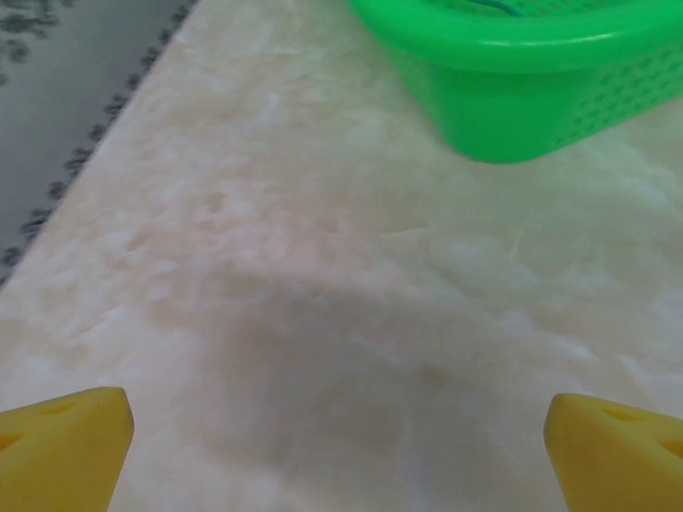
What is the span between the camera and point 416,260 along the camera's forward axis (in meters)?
0.191

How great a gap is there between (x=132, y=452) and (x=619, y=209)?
235 millimetres

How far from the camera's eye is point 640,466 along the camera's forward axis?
0.218ft

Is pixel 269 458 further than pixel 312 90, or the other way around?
pixel 312 90

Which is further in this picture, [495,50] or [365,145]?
[365,145]

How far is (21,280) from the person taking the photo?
0.239 metres

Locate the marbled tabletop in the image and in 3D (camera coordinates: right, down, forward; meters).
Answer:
[320,267], at (-0.007, 0.004, 0.200)

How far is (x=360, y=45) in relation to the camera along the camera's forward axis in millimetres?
268

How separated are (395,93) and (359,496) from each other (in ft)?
0.672

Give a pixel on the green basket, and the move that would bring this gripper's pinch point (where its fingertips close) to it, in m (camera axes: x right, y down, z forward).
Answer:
(512, 107), offset (0.066, -0.091, 0.062)

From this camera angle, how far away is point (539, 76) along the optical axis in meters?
0.136

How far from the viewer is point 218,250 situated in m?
0.218

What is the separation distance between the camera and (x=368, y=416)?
165 millimetres

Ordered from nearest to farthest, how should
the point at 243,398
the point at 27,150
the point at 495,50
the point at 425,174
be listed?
the point at 495,50 → the point at 243,398 → the point at 425,174 → the point at 27,150

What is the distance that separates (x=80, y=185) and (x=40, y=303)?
0.081 metres

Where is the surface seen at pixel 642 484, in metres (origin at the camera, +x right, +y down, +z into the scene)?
(0.049, 0.036, 0.066)

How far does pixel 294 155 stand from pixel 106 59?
219mm

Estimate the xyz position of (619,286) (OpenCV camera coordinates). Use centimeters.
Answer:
(11.4, 1.1, 16.6)

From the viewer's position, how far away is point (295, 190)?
22.5 cm
